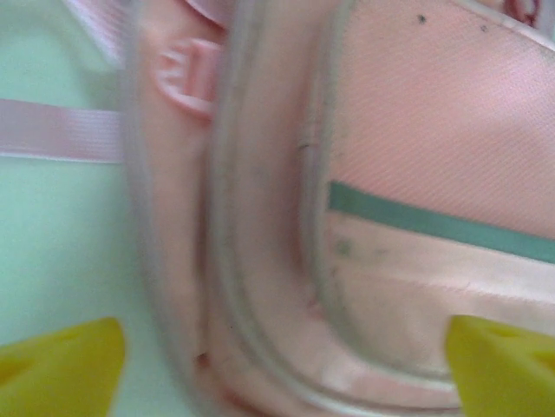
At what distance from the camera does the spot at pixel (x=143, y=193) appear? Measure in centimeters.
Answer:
The spot at pixel (x=143, y=193) appears at a camera distance of 13.8 centimeters.
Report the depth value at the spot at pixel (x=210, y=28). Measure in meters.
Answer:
In camera coordinates, the spot at pixel (x=210, y=28) has a depth of 0.154 meters.
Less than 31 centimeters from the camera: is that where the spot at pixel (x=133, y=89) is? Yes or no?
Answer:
yes
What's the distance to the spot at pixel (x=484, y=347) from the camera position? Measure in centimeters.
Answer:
Looking through the camera, the spot at pixel (x=484, y=347) is about 7.7 centimeters away.
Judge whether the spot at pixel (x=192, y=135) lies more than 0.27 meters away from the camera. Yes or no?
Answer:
no
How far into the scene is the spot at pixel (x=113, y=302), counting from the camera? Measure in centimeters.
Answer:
Relative to the camera, the spot at pixel (x=113, y=302) sits at a depth of 16.9 centimeters.
